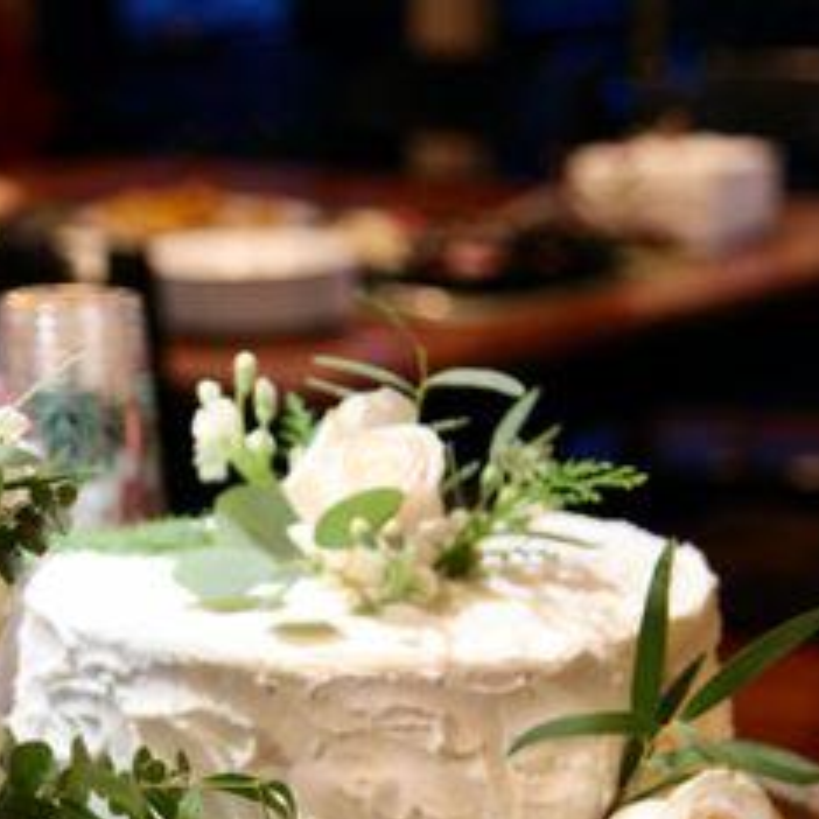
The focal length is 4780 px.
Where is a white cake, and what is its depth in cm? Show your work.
Pixel: (369, 719)
Edges: (12, 712), (705, 649)
Apparent size = sqrt((705 - 12)**2 + (712 - 649)**2) = 696 px
Real size ~ 23.8 cm
Depth = focal length * real size / apparent size = 4780 * 23.8 / 696 = 163.5 cm
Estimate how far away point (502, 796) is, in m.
1.641
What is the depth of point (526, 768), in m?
1.641
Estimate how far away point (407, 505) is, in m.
1.645
